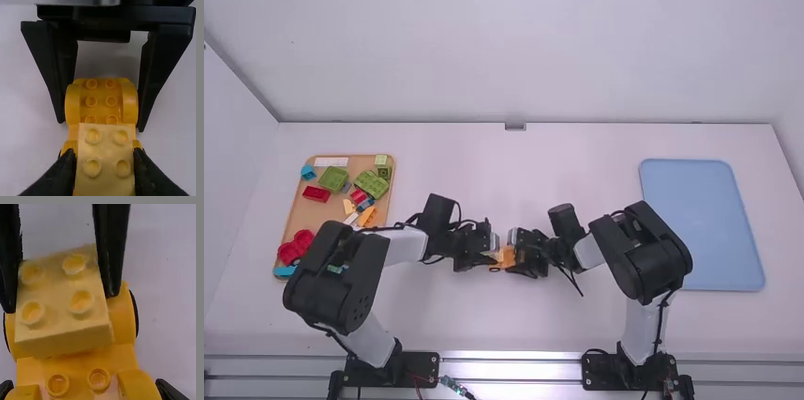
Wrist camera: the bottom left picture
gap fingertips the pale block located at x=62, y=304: 4.6 centimeters
